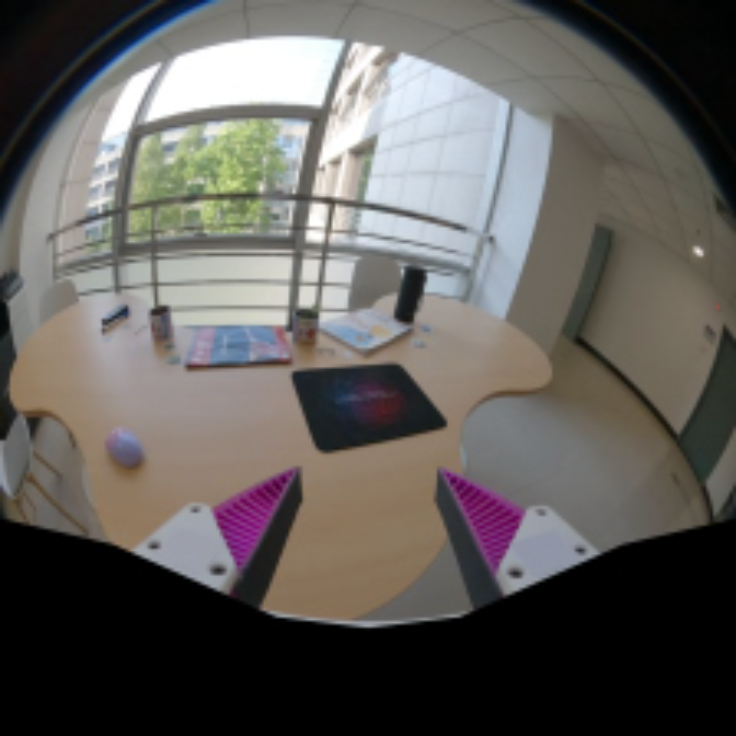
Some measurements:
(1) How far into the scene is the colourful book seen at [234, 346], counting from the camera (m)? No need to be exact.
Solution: 0.70 m
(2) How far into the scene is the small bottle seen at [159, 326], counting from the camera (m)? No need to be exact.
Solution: 0.64 m
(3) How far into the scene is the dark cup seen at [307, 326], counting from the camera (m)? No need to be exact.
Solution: 0.75 m
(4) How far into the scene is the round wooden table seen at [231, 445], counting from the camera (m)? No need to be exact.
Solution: 0.45 m
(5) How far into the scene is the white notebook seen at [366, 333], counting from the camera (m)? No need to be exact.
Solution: 0.89 m
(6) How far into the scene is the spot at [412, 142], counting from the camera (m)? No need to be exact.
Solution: 3.04 m
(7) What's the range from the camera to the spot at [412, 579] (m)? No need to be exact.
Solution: 0.31 m
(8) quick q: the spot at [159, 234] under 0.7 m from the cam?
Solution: no
